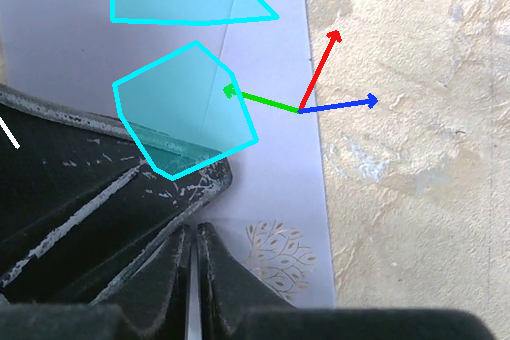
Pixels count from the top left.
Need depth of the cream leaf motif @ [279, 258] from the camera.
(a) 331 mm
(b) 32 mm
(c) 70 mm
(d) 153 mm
d
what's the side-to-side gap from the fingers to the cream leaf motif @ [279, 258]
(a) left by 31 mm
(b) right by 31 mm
b
